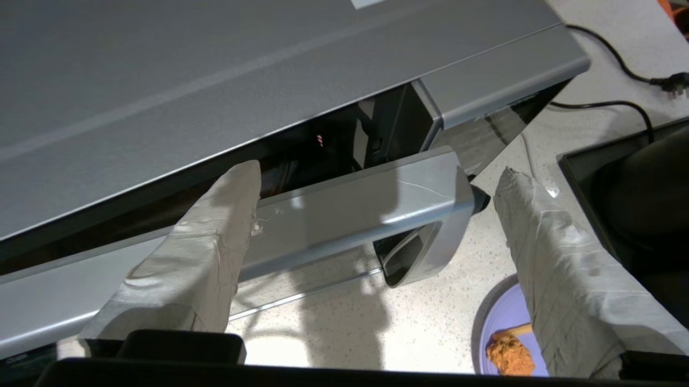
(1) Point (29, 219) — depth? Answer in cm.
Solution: 14.9 cm or so.
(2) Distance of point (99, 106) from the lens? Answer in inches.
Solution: Estimated at 6.5 in.
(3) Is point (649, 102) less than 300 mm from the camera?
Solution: No.
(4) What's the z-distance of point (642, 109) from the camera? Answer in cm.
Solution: That's 47.0 cm.
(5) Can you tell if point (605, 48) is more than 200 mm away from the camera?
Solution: Yes.
